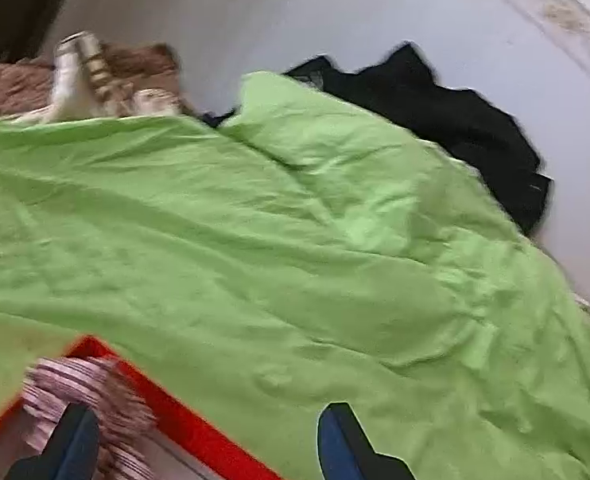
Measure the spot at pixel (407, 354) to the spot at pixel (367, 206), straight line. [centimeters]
17.9
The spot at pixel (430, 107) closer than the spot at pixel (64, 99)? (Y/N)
N
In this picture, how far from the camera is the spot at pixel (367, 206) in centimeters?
57.4
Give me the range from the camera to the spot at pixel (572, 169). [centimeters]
77.6
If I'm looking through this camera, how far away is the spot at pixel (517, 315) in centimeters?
54.4
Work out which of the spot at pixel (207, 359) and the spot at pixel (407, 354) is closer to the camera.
spot at pixel (207, 359)
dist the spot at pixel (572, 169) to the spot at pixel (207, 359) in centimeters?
76.6
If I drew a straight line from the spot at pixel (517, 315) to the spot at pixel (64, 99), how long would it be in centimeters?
55.2
